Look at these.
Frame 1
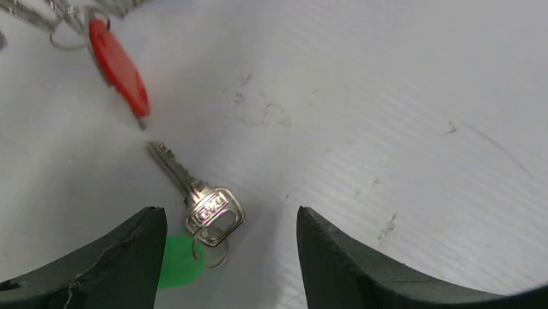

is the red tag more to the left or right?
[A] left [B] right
[A] left
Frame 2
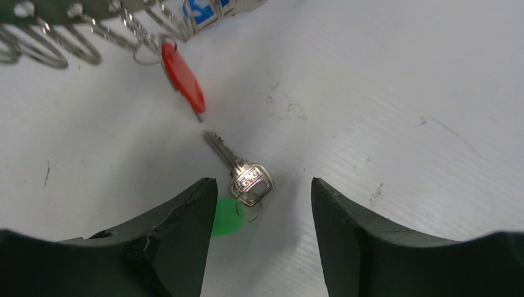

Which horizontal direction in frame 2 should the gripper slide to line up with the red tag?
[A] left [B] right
[A] left
